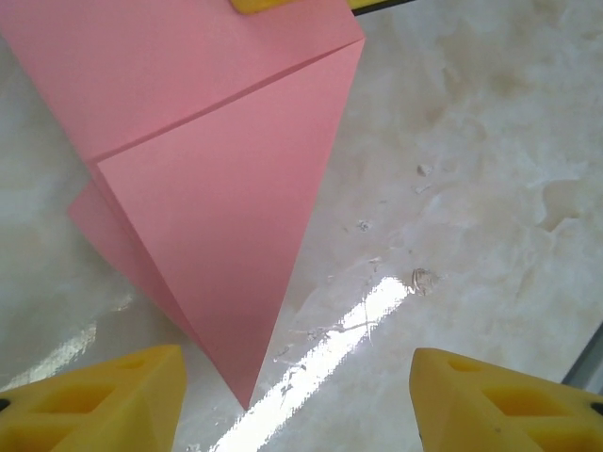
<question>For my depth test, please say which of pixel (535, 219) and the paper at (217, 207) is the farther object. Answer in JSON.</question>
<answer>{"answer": "pixel (535, 219)"}</answer>
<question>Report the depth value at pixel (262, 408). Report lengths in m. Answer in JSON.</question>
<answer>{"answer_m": 0.154}</answer>
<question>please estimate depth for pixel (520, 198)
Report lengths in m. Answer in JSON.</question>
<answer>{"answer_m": 0.213}</answer>
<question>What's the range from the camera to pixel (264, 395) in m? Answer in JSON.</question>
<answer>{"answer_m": 0.155}</answer>
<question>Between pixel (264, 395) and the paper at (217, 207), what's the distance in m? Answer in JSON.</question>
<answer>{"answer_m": 0.090}</answer>
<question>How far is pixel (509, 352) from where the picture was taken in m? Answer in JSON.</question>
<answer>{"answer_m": 0.199}</answer>
